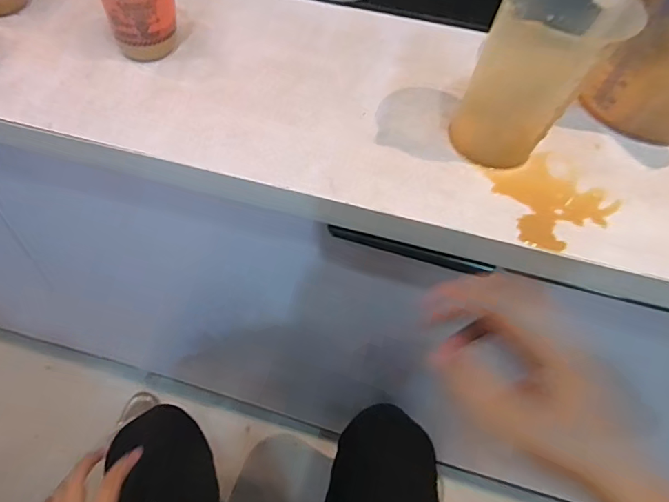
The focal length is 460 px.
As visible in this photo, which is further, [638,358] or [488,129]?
[638,358]

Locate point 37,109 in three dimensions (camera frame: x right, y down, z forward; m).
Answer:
(-0.279, -0.132, 0.392)

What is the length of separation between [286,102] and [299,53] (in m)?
0.08

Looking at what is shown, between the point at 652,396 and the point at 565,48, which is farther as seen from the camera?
the point at 652,396

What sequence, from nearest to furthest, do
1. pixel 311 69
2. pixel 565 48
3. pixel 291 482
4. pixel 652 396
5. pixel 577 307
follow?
pixel 565 48 → pixel 311 69 → pixel 291 482 → pixel 652 396 → pixel 577 307

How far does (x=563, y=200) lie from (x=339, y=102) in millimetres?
212

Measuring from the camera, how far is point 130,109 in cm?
40.9

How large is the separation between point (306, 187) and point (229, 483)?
916 millimetres

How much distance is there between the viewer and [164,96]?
0.42 m

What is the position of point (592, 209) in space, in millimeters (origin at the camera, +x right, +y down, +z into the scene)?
(210, -37, 418)

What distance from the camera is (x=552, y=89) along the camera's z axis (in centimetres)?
36.6

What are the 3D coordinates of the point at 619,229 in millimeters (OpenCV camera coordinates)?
(225, -19, 411)

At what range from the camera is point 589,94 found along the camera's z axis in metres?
0.47

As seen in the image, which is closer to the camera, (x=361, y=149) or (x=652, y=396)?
(x=361, y=149)

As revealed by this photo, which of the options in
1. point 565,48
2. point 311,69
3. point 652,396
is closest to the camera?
point 565,48

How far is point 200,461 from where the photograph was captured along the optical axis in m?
0.67

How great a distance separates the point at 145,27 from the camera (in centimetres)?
40.4

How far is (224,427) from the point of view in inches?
44.28

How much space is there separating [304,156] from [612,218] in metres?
0.26

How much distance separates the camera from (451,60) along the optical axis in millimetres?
501

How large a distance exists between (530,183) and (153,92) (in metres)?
0.36

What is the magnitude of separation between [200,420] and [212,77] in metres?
0.92

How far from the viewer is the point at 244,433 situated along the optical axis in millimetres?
1121
